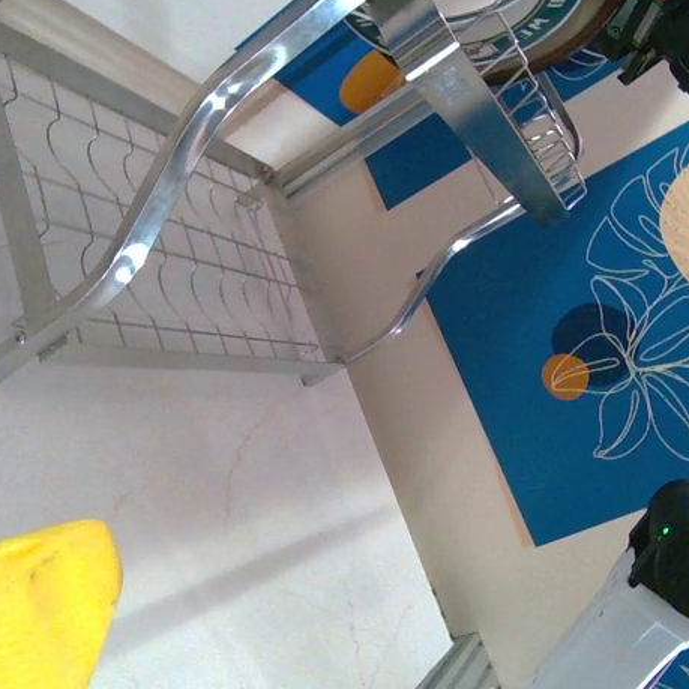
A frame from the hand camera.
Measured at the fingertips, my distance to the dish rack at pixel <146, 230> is 293 mm.
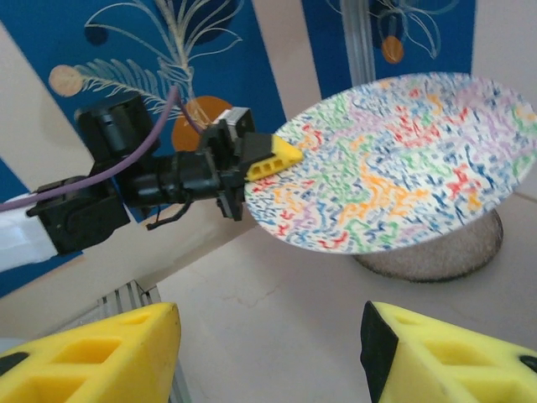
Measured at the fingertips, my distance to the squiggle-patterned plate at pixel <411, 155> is 238 mm.
